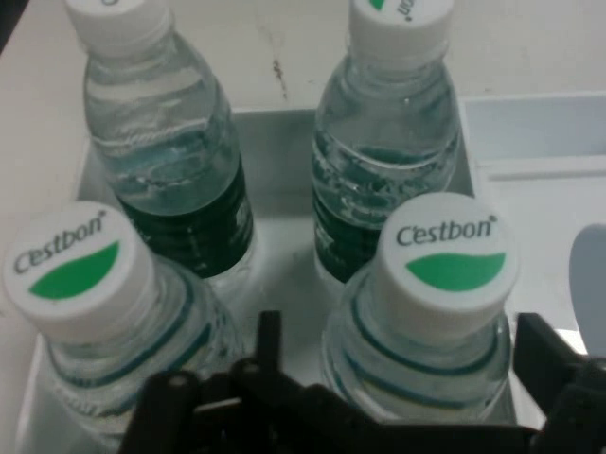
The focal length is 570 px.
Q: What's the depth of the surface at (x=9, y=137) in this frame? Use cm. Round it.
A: 40 centimeters.
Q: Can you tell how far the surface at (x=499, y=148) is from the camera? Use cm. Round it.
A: 32 centimeters.
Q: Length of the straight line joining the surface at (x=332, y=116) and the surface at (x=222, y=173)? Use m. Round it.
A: 0.06 meters.
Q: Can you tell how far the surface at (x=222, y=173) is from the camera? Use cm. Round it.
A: 25 centimeters.
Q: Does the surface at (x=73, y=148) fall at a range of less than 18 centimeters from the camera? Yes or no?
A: No.
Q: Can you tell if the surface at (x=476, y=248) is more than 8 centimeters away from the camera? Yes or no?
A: Yes.
